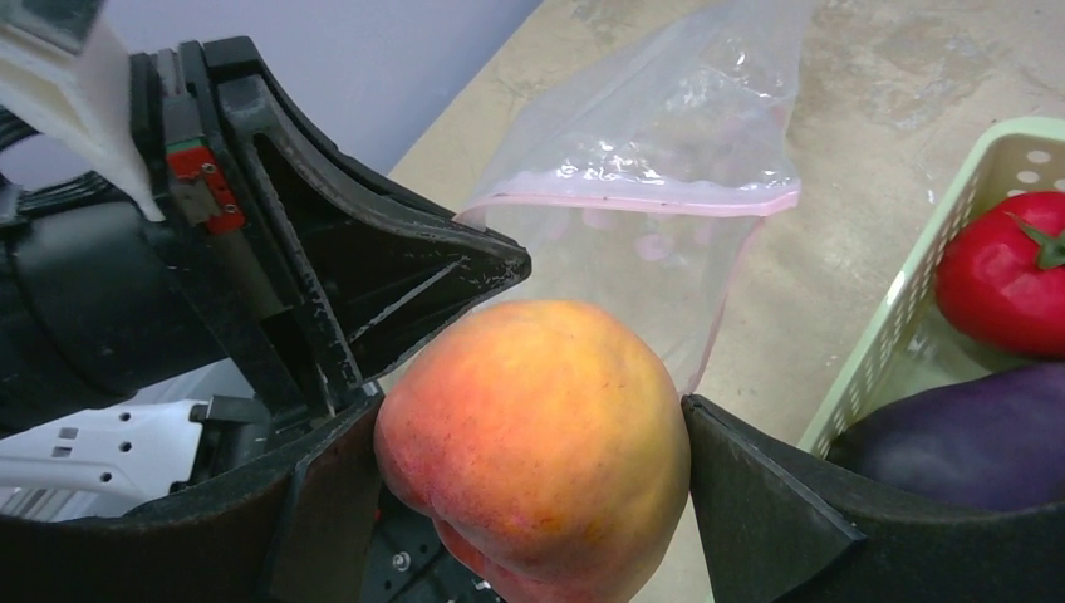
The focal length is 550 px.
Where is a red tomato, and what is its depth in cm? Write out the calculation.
Location: (1000, 270)
Endpoints: (999, 204), (999, 348)
Size in the image = 348 - 204 = 144 px
Actual size: about 6.9 cm
Depth = focal length * actual size / size in the image = 550 * 6.9 / 144 = 26.4 cm
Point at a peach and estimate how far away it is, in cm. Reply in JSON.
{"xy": [530, 436], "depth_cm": 11.0}
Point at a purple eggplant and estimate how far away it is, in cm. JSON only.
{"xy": [963, 445], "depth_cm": 22.9}
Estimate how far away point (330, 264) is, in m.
0.159
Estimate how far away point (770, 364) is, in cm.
34.1
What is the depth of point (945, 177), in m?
0.330
